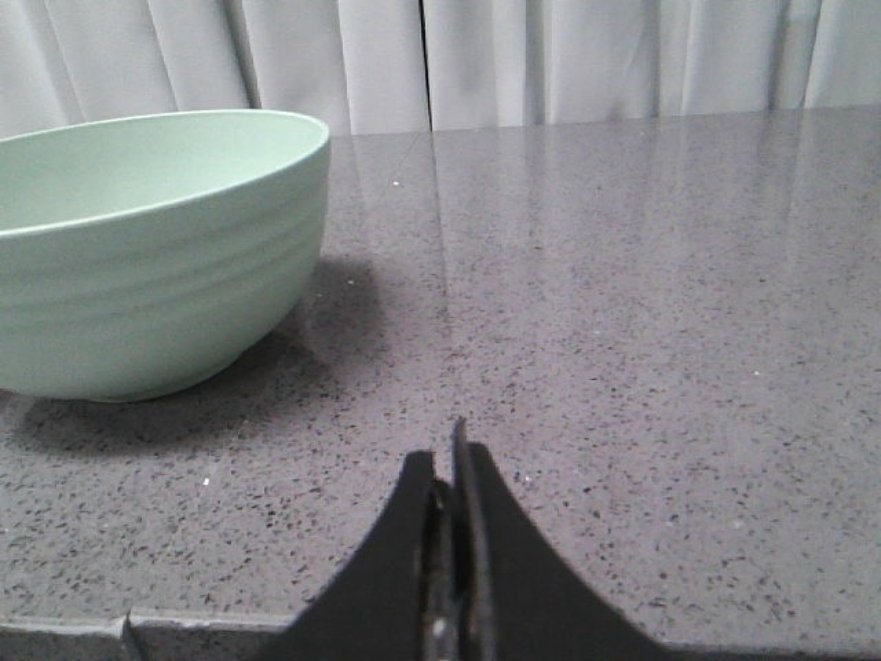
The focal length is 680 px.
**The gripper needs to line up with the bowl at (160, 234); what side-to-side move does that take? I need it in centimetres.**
left 9.5 centimetres

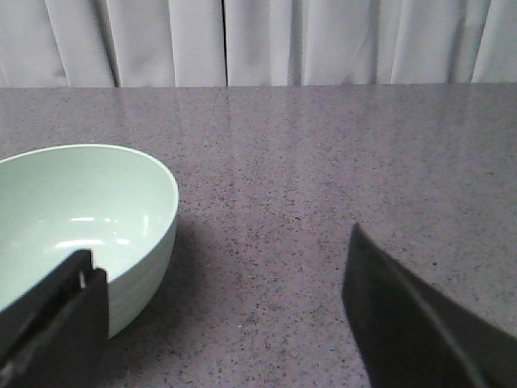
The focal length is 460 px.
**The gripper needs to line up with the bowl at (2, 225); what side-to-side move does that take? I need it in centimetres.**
left 19.0 centimetres

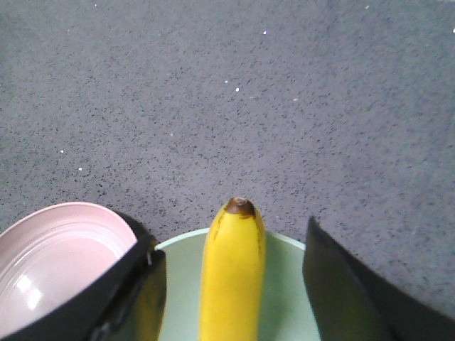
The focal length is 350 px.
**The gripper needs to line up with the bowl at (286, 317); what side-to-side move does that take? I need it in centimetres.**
right 4.2 centimetres

